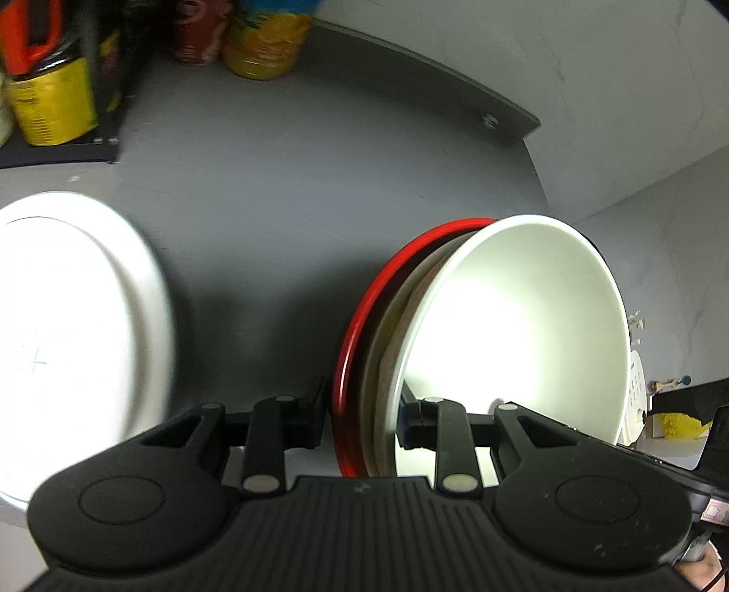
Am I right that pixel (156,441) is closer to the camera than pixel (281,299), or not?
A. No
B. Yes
B
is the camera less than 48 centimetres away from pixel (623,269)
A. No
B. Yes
A
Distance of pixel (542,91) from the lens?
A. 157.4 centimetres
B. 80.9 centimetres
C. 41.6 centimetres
C
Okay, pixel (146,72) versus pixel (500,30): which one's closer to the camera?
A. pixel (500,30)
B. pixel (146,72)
B
